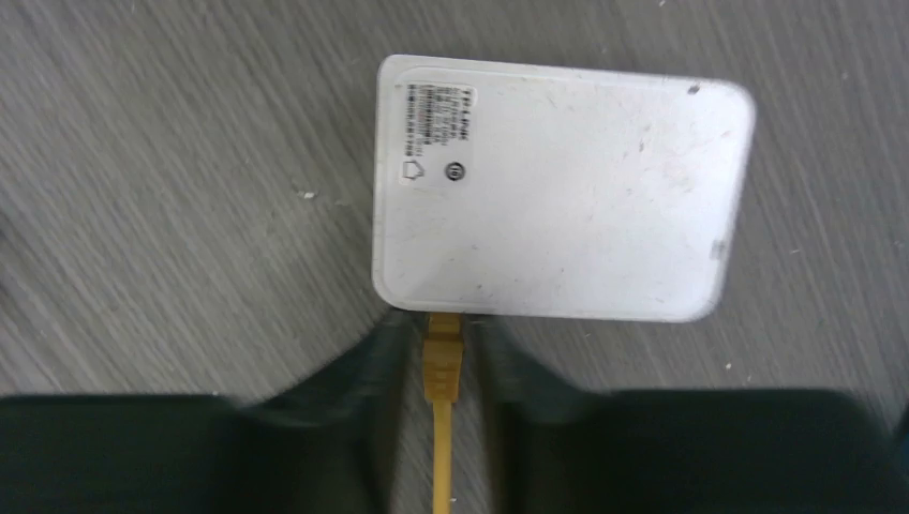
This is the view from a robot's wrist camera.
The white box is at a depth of 13 centimeters.
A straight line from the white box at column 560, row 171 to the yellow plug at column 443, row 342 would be 6 centimeters long.
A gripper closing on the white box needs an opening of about 7 centimeters.
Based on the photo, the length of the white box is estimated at 11 centimeters.
